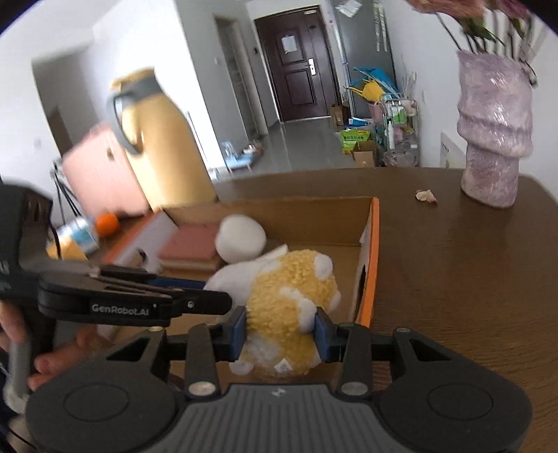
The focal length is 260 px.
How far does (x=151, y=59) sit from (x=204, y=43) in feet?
2.104

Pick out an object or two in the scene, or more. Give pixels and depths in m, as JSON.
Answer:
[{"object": "brown counter", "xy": [453, 265], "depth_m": 0.253}]

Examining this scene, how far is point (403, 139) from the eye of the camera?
166.1cm

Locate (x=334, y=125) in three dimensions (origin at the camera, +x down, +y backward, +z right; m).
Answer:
(-1.896, -3.580, 0.837)

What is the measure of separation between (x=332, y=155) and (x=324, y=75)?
2188 mm

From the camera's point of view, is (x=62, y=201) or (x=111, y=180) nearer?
(x=111, y=180)

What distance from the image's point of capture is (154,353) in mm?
75

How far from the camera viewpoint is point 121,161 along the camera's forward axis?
0.466m

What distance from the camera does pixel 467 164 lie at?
12.88 inches

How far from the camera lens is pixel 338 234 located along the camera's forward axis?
31.1cm

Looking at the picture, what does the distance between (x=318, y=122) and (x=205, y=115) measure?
2152 mm

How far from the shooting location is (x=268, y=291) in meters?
0.154

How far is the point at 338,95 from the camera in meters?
3.835

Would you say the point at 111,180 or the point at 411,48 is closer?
the point at 111,180

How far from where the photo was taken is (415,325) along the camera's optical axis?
21.4cm

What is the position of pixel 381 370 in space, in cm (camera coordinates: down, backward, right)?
(10.1, -19.0, 8.5)

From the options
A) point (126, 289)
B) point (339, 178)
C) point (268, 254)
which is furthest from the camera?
point (339, 178)

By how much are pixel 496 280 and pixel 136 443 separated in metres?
0.330
